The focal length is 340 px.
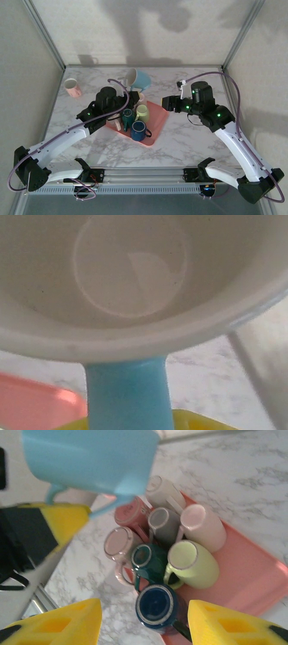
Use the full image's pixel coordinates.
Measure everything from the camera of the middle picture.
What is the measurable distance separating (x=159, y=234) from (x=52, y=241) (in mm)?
41

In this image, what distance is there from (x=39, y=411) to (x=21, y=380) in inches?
1.64

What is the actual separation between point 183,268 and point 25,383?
0.31m

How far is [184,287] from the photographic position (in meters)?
0.12

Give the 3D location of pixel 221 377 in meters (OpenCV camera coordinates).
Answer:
(0.144, 0.102, 0.633)

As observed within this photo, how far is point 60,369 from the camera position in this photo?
1.422 feet

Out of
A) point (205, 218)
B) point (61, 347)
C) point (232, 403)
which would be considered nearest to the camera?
point (61, 347)

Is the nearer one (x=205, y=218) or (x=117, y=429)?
(x=117, y=429)

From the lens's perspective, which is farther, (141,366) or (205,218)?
(205,218)

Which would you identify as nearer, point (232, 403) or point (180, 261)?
point (180, 261)

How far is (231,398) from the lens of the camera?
616mm

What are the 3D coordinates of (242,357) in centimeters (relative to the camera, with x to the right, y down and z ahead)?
(21.3, 7.7, 72.9)

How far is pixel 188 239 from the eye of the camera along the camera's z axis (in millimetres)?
126

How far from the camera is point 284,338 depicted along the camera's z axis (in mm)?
707

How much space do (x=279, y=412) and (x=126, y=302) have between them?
70.3cm

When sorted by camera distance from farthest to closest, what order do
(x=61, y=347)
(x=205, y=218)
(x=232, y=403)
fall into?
(x=232, y=403), (x=205, y=218), (x=61, y=347)

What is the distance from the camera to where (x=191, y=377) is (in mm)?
581

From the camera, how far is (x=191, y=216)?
0.400ft

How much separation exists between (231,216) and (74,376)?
0.37m

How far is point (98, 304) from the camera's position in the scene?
125mm

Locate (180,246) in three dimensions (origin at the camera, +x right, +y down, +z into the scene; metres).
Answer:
(0.014, -0.029, 0.128)

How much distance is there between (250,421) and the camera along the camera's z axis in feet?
2.02

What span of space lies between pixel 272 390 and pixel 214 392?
211 millimetres
